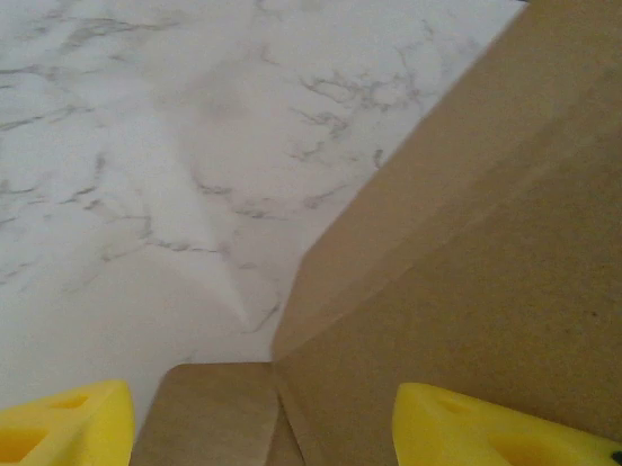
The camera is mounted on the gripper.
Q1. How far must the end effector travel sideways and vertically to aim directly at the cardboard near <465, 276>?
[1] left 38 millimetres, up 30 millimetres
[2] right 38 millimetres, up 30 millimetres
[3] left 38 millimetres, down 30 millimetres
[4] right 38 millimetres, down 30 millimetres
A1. 2

